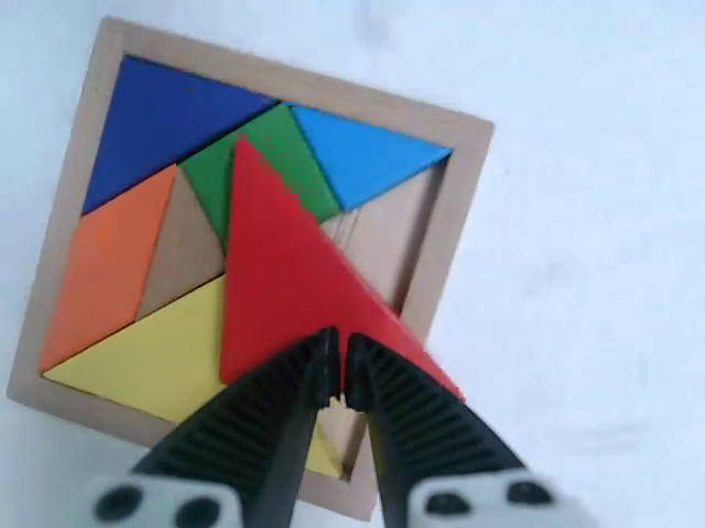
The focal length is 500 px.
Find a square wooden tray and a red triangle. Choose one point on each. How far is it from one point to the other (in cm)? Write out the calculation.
Square wooden tray: at (299, 90), depth ≈ 14.6 cm
Red triangle: at (288, 286), depth ≈ 14.5 cm
Offset in the image plane ≈ 5.8 cm
Depth offset = 14.6 - 14.5 = 0.1 cm
Total distance = sqrt(offset in the image plane^2 + depth offset^2) = sqrt(5.8^2 + 0.1^2) = 5.8 cm
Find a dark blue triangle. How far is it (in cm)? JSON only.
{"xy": [166, 110], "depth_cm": 15.1}
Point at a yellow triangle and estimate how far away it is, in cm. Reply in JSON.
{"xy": [155, 352], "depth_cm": 15.7}
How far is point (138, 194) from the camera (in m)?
0.153
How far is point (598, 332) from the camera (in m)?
0.147
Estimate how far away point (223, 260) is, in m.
0.153
